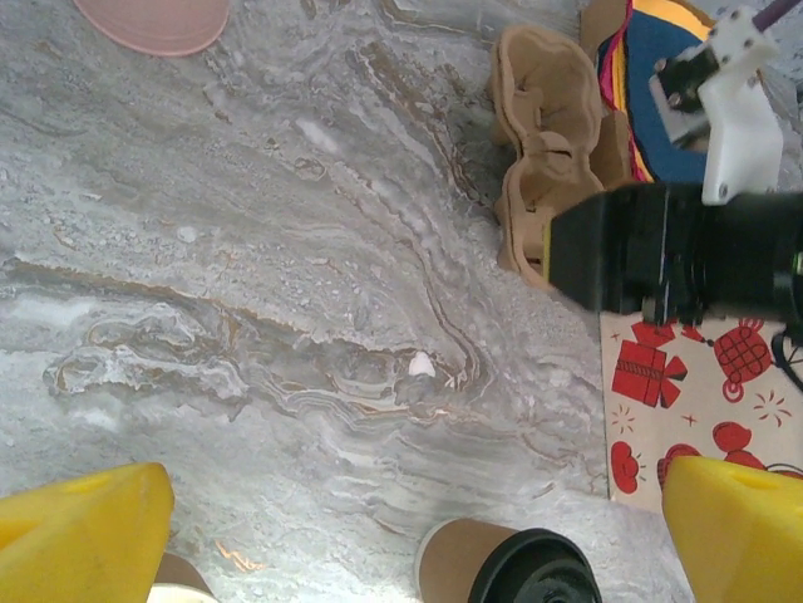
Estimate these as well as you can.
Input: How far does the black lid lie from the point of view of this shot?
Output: 257 mm.
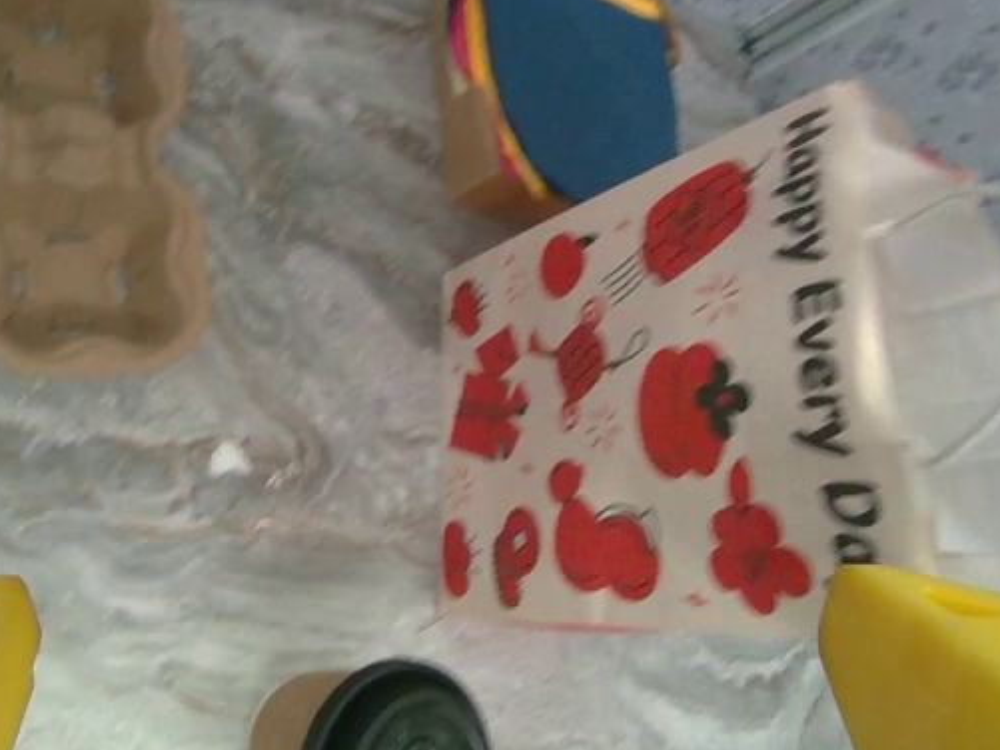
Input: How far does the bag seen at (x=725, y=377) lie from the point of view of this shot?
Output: 304 mm.
